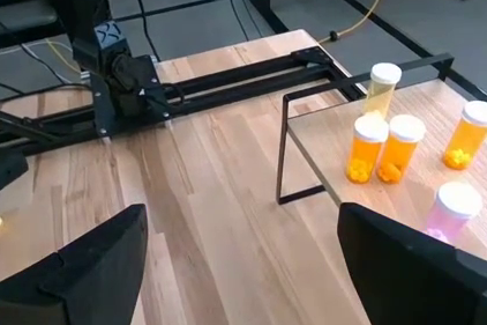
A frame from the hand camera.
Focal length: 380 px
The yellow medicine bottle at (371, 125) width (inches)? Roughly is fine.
I'd say 1 in.
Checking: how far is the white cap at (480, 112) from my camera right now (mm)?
I'd estimate 307 mm.
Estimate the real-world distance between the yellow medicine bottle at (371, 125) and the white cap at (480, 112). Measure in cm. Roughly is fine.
roughly 9 cm
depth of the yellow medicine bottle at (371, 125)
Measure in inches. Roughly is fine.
12 in.
